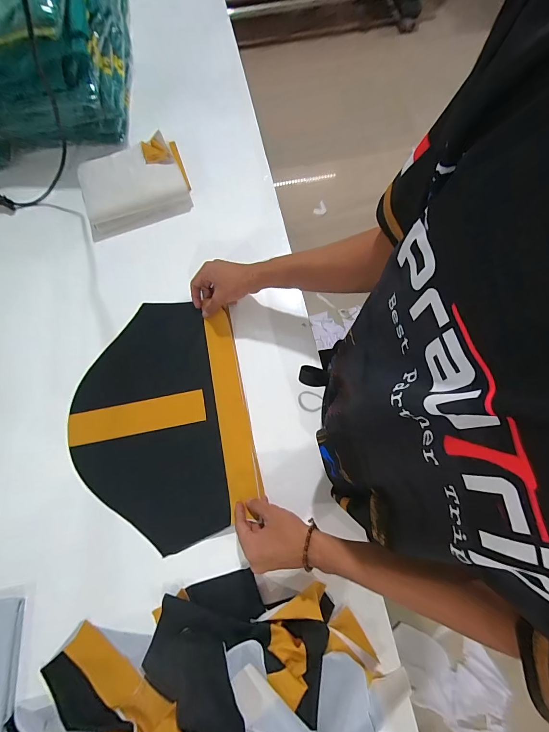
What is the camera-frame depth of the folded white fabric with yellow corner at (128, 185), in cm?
69.4
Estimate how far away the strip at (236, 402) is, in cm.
55.9
